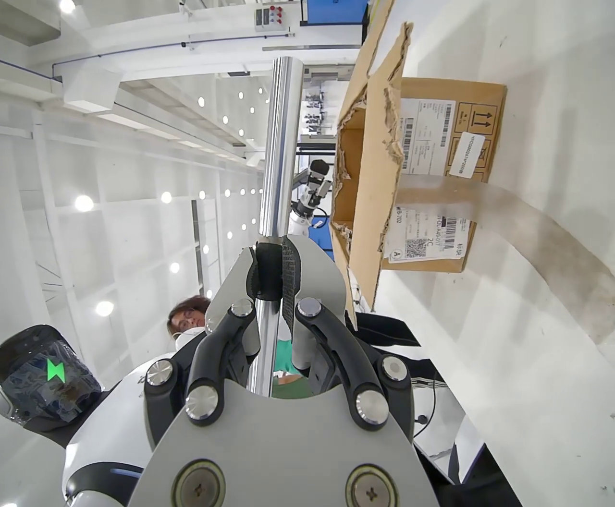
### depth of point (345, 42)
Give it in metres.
3.422 metres.

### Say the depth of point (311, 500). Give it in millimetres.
44 millimetres.

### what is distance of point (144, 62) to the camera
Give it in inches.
122.3 inches.

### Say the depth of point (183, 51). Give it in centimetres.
315.2 centimetres.

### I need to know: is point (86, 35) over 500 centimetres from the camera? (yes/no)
No.

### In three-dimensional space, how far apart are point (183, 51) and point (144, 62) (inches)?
22.4 inches.

